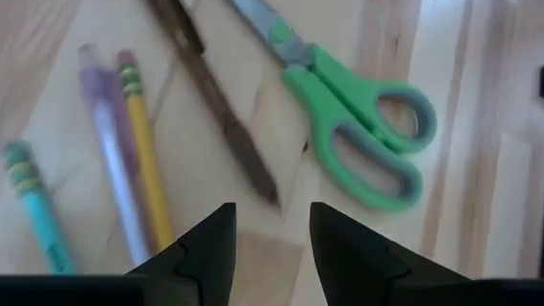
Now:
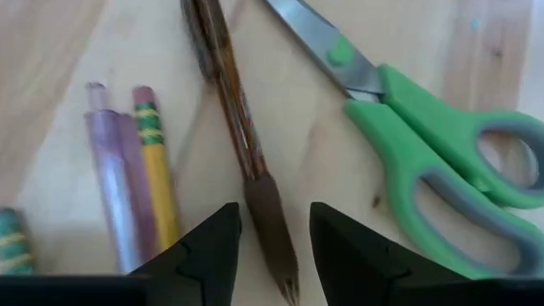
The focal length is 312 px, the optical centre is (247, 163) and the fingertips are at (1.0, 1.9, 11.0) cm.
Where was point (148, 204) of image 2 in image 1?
[132, 142]
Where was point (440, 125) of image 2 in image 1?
[351, 90]
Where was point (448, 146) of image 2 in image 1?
[357, 106]
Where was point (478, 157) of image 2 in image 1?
[377, 114]
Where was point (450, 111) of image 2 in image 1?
[360, 79]
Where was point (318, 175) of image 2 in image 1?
[261, 127]
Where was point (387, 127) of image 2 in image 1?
[313, 90]
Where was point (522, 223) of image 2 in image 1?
[406, 162]
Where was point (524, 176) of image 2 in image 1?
[410, 129]
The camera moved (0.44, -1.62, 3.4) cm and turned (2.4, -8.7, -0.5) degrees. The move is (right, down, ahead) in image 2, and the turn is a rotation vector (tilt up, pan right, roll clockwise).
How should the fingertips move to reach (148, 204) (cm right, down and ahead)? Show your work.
In image 1: (132, 142)
Lens distortion: small
Without the rotation = (132, 142) rotated by (-2.4, 8.7, 0.5) degrees = (184, 155)
Disparity in y = 155 - 204 = -49 px
Pixels from centre = 155 - 163 = -8 px
Depth = (focal length · move down - pixels from centre · move ahead) / disparity = (312 · (-1.62) - (-8) · 3.4) / (-49) = (-505.44 - (-27.2)) / (-49) = -478.24 / (-49) = 9.8 cm
Right of the camera = (x - centre x) · depth / focal length = (148 - 247) · 9.8 / 312 = -3.1 cm
Down from the camera = (y - centre y) · depth / focal length = (204 - 163) · 9.8 / 312 = 1.3 cm
Offset = (right, down, depth) - fingertips = (-3.1, 1.3, 9.8) - (1.0, 1.9, 11.0) = (-4.1, -0.6, -1.2) cm
Would the fingertips close on that exact spot? maybe
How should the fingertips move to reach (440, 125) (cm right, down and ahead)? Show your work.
In image 1: (351, 90)
Lens distortion: small
Without the rotation = (351, 90) rotated by (-2.4, 8.7, 0.5) degrees = (406, 101)
Disparity in x = 406 - 440 = -34 px
Pixels from centre = 406 - 247 = 159 px
Depth = (focal length · move right - pixels from centre · move ahead) / disparity = (312 · 0.44 - 159 · 3.4) / (-34) = (137.28 - 540.6) / (-34) = -403.32 / (-34) = 11.9 cm
Right of the camera = (x - centre x) · depth / focal length = (440 - 247) · 11.9 / 312 = 7.4 cm
Down from the camera = (y - centre y) · depth / focal length = (125 - 163) · 11.9 / 312 = -1.4 cm
Offset = (right, down, depth) - fingertips = (7.4, -1.4, 11.9) - (1.0, 1.9, 11.0) = (6.4, -3.3, 0.9) cm
Would the fingertips close on that exact spot? no
